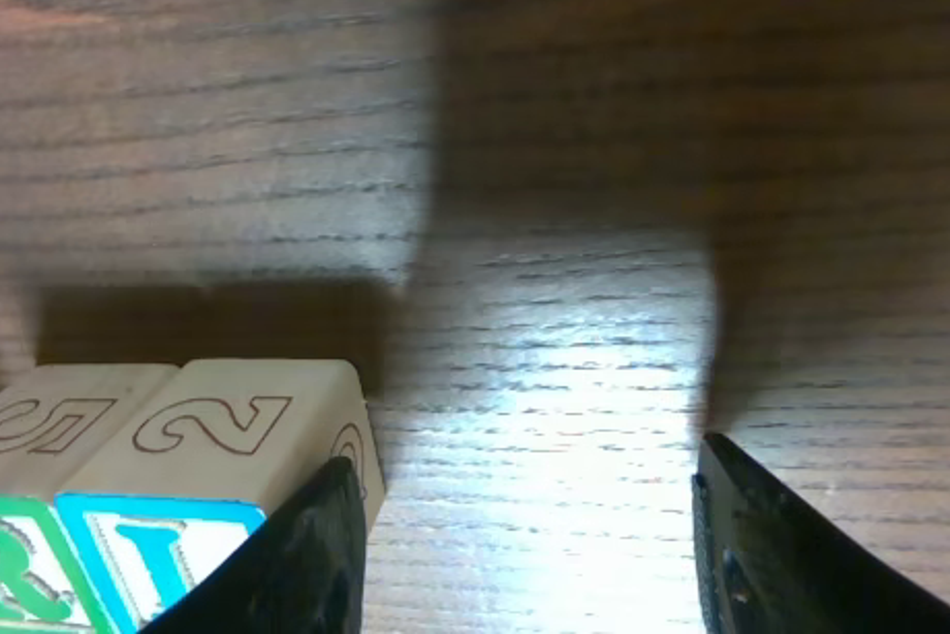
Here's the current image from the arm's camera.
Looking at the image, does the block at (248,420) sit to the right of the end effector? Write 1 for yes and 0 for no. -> 0
